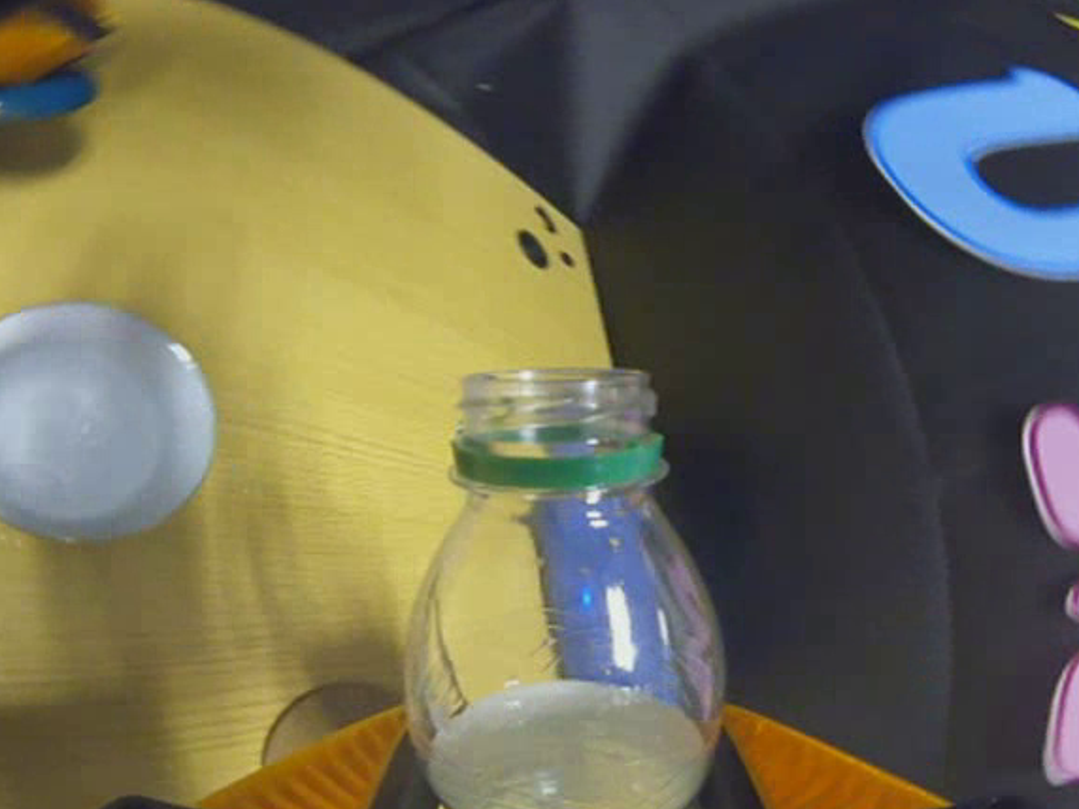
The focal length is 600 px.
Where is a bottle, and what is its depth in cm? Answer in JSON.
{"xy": [559, 645], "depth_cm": 9.2}
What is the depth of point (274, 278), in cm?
24.5
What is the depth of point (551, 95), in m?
0.512
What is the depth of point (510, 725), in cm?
9.4
